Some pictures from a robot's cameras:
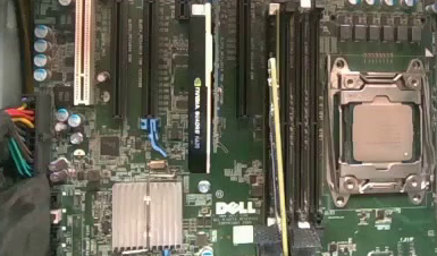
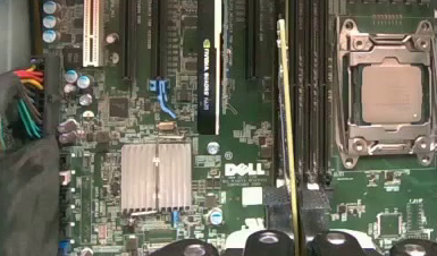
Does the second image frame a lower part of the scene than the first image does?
Yes.
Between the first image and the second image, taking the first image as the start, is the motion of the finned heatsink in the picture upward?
Yes.
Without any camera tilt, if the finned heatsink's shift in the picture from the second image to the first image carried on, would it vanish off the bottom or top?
Bottom.
